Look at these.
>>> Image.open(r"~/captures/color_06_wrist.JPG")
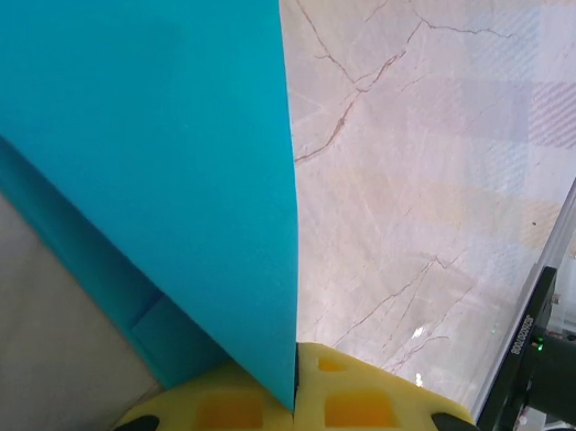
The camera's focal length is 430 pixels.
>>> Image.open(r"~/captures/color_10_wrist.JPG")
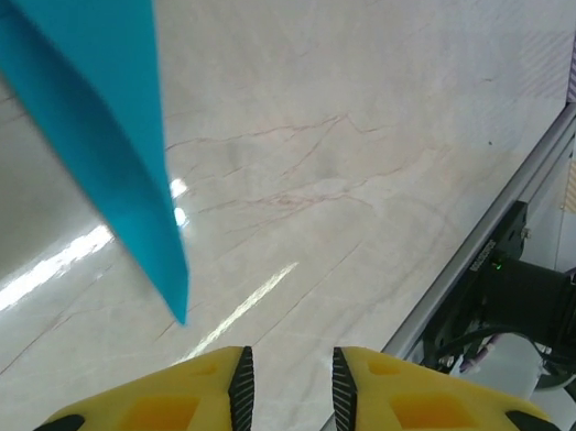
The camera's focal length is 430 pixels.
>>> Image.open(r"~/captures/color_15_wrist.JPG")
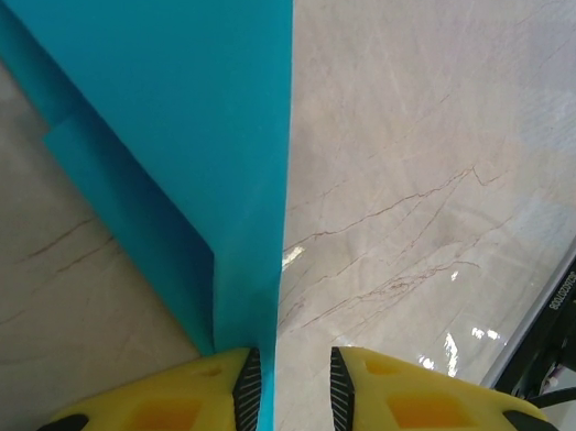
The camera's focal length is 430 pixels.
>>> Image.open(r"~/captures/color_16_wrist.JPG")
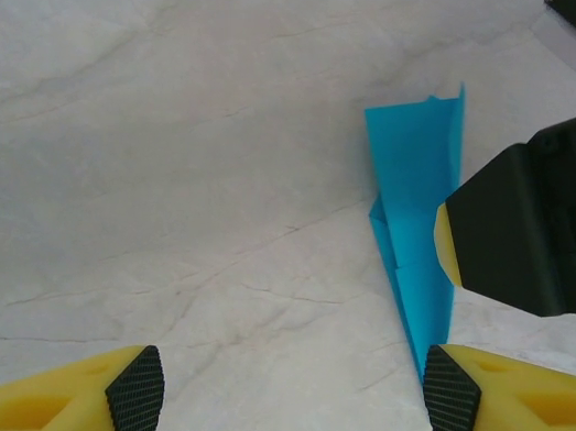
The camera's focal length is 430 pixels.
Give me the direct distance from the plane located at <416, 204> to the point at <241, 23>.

About 163mm.

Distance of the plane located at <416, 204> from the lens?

About 275mm.

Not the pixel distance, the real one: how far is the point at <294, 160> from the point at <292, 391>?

About 134mm.

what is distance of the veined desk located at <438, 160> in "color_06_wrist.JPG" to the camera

About 146mm.

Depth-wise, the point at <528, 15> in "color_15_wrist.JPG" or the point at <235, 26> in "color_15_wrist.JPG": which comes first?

The point at <235, 26> in "color_15_wrist.JPG".

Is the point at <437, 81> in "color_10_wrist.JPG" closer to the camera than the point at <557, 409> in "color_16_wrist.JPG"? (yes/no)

No.

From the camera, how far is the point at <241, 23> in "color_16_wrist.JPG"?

About 277mm.

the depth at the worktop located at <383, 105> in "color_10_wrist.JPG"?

About 210mm.

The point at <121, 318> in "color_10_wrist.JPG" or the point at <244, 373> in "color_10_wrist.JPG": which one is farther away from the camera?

The point at <121, 318> in "color_10_wrist.JPG".

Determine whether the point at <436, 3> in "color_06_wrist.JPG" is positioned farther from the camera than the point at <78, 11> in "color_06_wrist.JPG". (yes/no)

Yes.

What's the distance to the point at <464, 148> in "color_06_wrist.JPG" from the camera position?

About 164mm.

